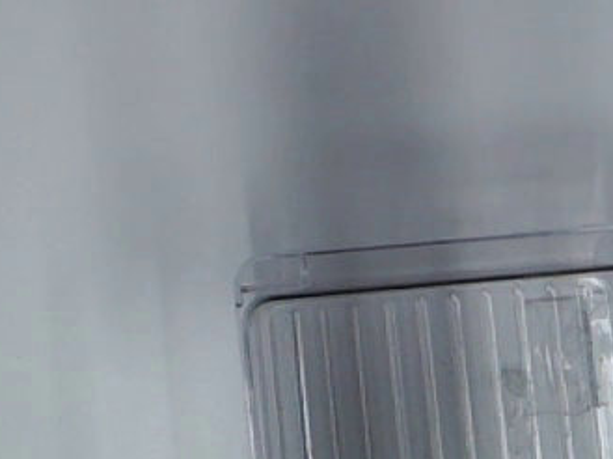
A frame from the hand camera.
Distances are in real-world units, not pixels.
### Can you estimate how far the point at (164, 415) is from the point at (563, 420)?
approximately 13.7 centimetres

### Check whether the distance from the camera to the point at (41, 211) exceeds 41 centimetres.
no

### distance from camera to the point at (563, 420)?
approximately 32.3 centimetres

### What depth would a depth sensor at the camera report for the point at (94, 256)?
approximately 31.5 centimetres

